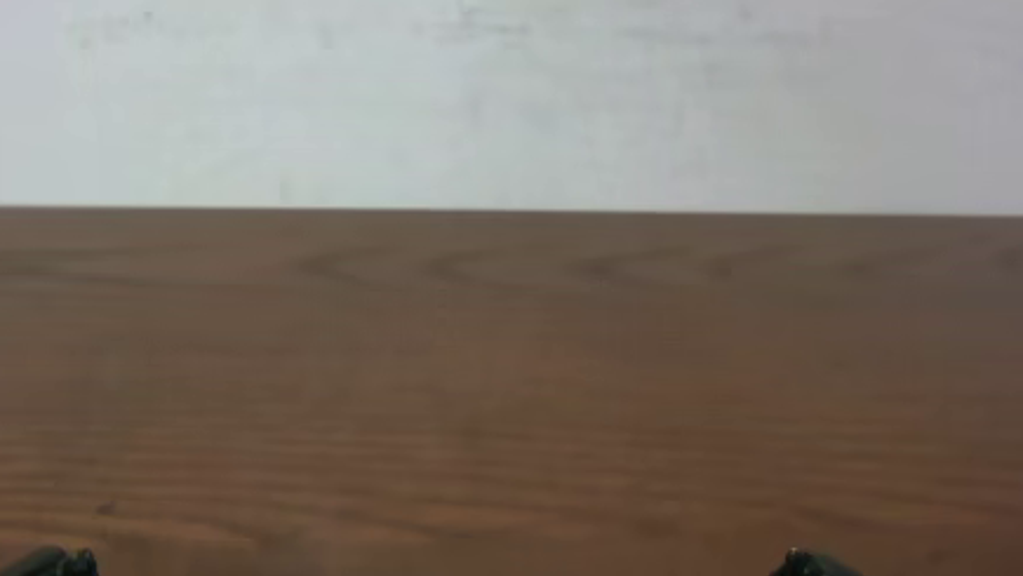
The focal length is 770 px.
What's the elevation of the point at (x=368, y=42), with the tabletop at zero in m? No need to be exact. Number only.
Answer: 0.13
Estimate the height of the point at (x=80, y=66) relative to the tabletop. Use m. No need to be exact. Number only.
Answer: 0.11
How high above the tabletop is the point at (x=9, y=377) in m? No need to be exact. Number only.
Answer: 0.00
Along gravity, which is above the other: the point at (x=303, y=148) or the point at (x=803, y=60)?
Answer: point at (x=803, y=60)
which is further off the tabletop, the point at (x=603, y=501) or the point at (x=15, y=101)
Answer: point at (x=15, y=101)
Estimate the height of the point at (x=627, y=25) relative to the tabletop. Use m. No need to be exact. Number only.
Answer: 0.15
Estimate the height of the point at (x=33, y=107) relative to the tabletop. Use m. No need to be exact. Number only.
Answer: 0.08
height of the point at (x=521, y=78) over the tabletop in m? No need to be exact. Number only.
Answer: 0.11
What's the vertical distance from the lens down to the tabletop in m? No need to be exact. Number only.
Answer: 0.25
